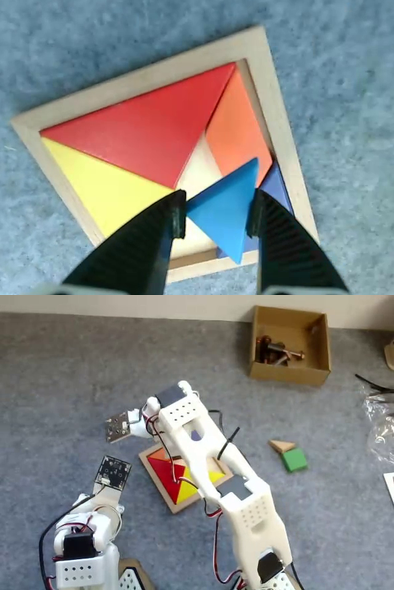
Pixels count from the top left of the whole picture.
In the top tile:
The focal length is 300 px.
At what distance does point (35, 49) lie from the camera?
138mm

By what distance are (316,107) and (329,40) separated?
30 mm

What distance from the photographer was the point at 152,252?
9.0 centimetres

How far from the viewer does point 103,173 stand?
15.4 cm

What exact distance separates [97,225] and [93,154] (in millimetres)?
44

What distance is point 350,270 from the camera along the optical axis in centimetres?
18.3

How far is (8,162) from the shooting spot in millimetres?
166

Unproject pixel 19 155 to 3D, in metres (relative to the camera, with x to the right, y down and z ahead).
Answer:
(-0.092, 0.004, 0.163)

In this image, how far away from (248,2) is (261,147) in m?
0.063

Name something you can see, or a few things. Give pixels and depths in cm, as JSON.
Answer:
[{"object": "large yellow triangle", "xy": [104, 190], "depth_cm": 15.8}, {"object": "small blue triangle", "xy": [223, 207], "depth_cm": 11.5}]

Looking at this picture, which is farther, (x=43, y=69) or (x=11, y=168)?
(x=11, y=168)

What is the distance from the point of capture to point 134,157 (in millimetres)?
148

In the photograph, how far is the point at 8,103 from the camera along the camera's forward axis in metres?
0.150

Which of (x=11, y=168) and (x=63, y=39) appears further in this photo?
(x=11, y=168)

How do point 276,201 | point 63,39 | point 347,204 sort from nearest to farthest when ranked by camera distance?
point 276,201, point 63,39, point 347,204

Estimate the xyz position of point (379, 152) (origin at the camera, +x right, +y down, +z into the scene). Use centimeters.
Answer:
(9.0, 0.3, 14.8)

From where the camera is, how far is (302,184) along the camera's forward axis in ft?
0.493

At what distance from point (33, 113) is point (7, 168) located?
45 millimetres
